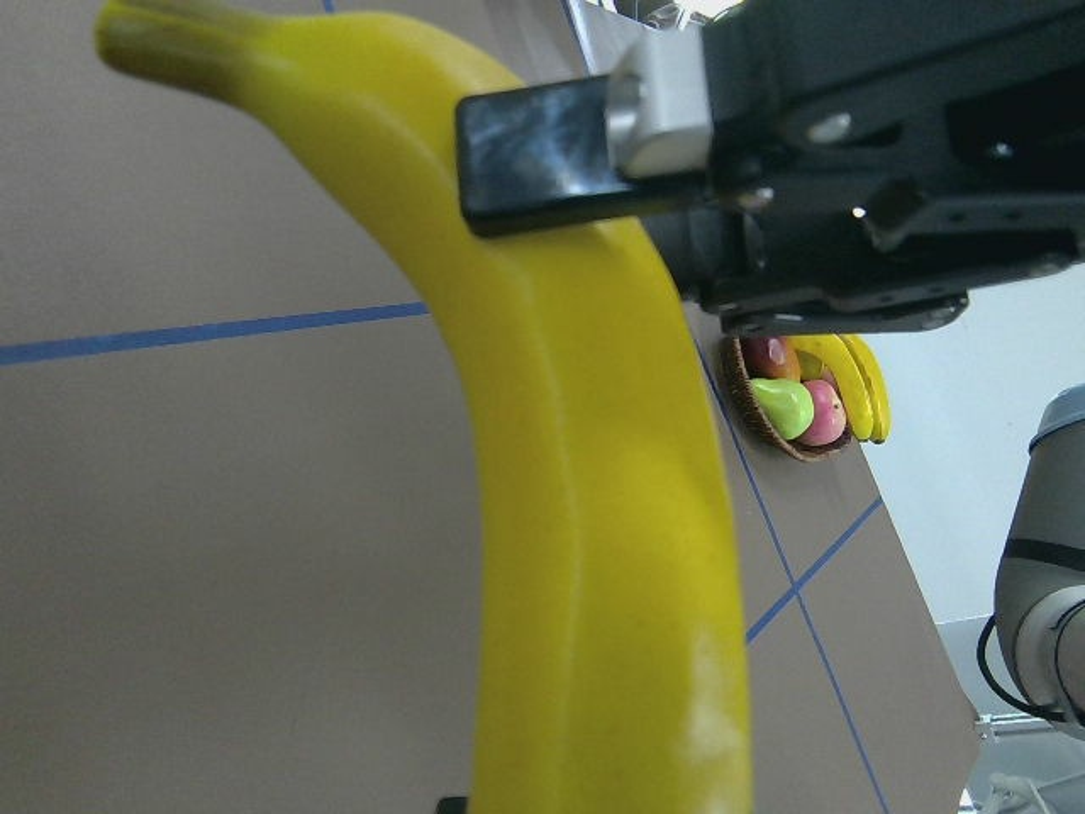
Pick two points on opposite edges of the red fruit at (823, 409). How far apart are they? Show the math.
Real span ≈ 7.9 cm
Endpoints: (819, 444), (827, 382)
Span in pixels = √((827 - 819)² + (444 - 382)²) = 63 px
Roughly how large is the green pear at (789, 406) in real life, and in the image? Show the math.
Real span ≈ 7.1 cm
Endpoints: (773, 380), (804, 431)
Span in pixels = √((804 - 773)² + (431 - 380)²) = 60 px
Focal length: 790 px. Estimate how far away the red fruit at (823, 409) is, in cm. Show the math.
Depth = focal length × real span / span in pixels = 790 × 7.9 / 63 = 99.1 cm
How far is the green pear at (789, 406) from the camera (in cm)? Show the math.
Depth = focal length × real span / span in pixels = 790 × 7.1 / 60 = 93.5 cm
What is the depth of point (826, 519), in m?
1.059
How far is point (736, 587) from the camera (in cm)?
13.6
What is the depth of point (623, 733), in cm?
11.9
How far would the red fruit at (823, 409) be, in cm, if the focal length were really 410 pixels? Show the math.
Depth = focal length × real span / span in pixels = 410 × 7.9 / 63 = 51.4 cm
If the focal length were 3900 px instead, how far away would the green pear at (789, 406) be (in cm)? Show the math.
Depth = focal length × real span / span in pixels = 3900 × 7.1 / 60 = 461.5 cm
